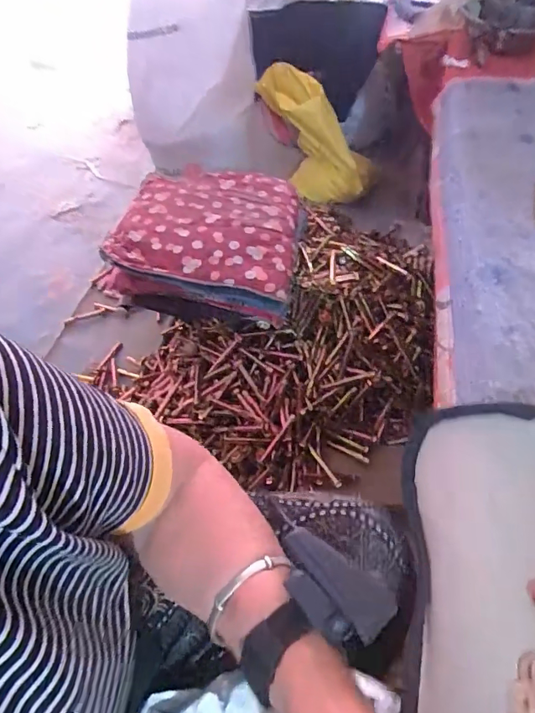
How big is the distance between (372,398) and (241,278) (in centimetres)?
32.1

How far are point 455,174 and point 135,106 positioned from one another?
144.2cm

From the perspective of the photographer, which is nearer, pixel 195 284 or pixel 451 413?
pixel 451 413

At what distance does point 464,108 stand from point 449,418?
0.69 m

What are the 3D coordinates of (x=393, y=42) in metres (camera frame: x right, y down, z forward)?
(0.285, -0.708, 1.074)

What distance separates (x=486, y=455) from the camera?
377 mm

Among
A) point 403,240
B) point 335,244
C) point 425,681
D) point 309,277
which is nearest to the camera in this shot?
point 425,681

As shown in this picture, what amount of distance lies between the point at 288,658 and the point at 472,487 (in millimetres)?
201

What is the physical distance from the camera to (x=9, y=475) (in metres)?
0.22

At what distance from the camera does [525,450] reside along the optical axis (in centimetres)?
36.7

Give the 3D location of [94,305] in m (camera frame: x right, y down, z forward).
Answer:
(-0.443, -0.130, 1.218)

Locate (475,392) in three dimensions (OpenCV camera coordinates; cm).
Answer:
(18.5, 3.2, 42.6)

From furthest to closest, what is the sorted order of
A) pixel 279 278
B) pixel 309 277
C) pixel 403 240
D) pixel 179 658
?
pixel 403 240 → pixel 309 277 → pixel 279 278 → pixel 179 658

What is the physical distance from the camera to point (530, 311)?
0.46m

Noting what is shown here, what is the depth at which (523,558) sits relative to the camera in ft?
1.11

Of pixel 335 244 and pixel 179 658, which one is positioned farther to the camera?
pixel 335 244

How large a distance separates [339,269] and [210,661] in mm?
702

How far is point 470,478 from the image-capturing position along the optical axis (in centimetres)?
37.7

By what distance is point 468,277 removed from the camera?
51.3 cm

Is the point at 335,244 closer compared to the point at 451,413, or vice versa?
the point at 451,413

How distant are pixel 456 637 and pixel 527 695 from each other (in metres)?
0.06

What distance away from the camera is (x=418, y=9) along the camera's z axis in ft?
3.67

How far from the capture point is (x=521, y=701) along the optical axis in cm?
27.3
